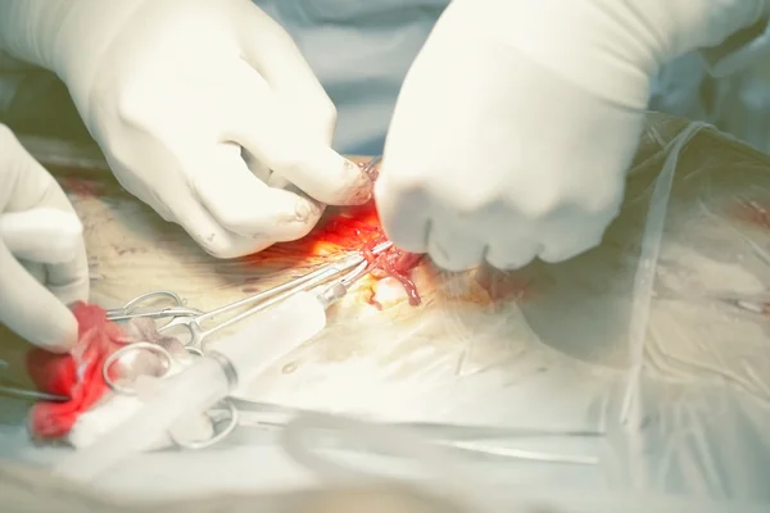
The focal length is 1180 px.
How far apart, point to point, are the spot at (x=571, y=407) and the surgical scissors at (x=258, y=303)?
[A] 9.7 in [B] 5.3 in
[B] 5.3 in
Answer this for the image: the surgical scissors at (x=258, y=303) closer to the camera than the spot at (x=196, y=414)?
[A] No [B] Yes
[A] No
What depth would a depth sensor at the camera report for the spot at (x=42, y=332)?
[A] 16.1 in [B] 8.7 in [C] 29.6 in
[A] 16.1 in
